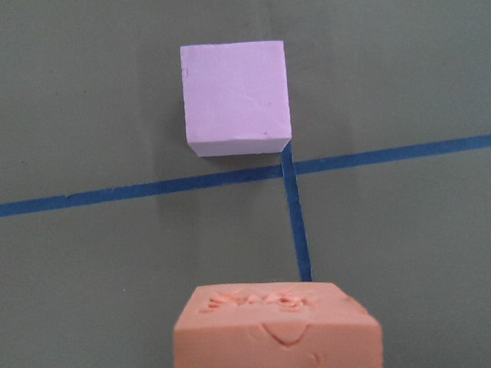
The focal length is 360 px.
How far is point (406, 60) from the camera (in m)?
0.276
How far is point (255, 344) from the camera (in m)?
0.116
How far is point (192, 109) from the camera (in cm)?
21.1
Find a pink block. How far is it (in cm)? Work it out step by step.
Position in the image: (234, 82)
Edges: (232, 43), (239, 154)
Apparent size = sqrt((239 - 232)^2 + (154 - 43)^2) = 111 px
True size: about 7.1 cm
Distance from the camera = focal length * true size / apparent size = 360 * 7.1 / 111 = 23.0 cm
